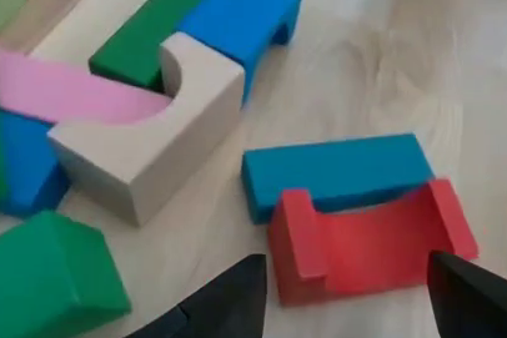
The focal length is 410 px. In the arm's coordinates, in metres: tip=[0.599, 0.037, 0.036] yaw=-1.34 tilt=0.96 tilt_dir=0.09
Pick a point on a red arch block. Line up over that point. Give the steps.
Red arch block: at (346, 255)
Where the gripper would land: (325, 297)
Offset right in the picture ≈ 0.008 m
Offset up in the picture ≈ 0.017 m
Picture right, in the arm's axes = (cos(yaw), sin(yaw)) = (cos(-1.34), sin(-1.34)) = (0.229, -0.973)
Picture up, in the arm's axes = (-sin(yaw), cos(yaw)) = (0.973, 0.229)
Move = offset right × picture right + offset up × picture up = 0.008 × (0.229, -0.973) + 0.017 × (0.973, 0.229) = (0.018, -0.004) m
Target = tip + move = (0.599, 0.037) + (0.018, -0.004) = (0.617, 0.033) m
Length of the move = √(0.018² + (-0.004)²) = 0.018 m
Lined up already (within 0.02 m)? 0.018 < 0.02, so yes
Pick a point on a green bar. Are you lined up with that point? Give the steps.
Green bar: at (26, 292)
Where the gripper would land: (325, 297)
Offset right in the picture ≈ -0.081 m
Offset up in the picture ≈ -0.008 m
Picture right, in the arm's axes = (cos(yaw), sin(yaw)) = (cos(-1.34), sin(-1.34)) = (0.229, -0.973)
Picture up, in the arm's axes = (-sin(yaw), cos(yaw)) = (0.973, 0.229)
Move = offset right × picture right + offset up × picture up = -0.081 × (0.229, -0.973) + (-0.008) × (0.973, 0.229) = (-0.026, 0.077) m
Target = tip + move = (0.599, 0.037) + (-0.026, 0.077) = (0.573, 0.114) m
Length of the move = √((-0.026)² + 0.077²) = 0.081 m
Lined up (within 0.02 m)? 0.081 ≥ 0.02, so no
